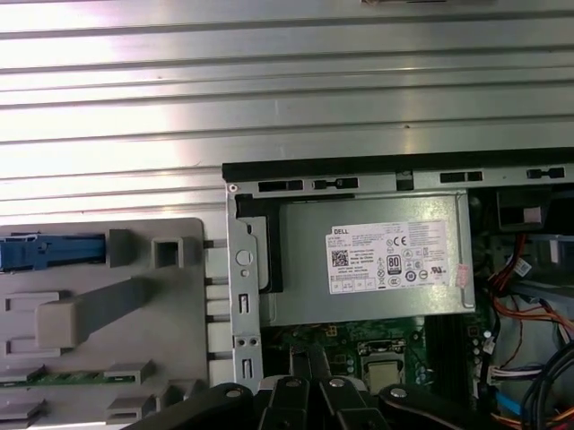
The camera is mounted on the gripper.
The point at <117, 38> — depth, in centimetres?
I'd estimate 38.3 cm.
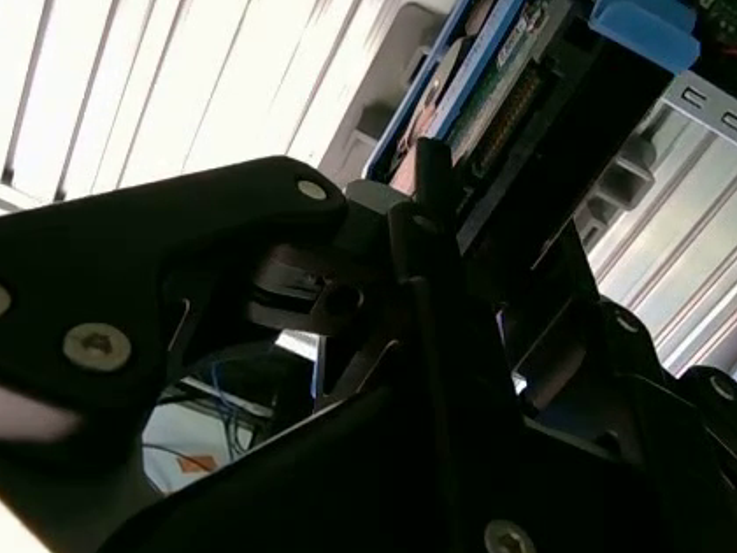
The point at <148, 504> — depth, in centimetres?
I'd estimate 7.3 cm.
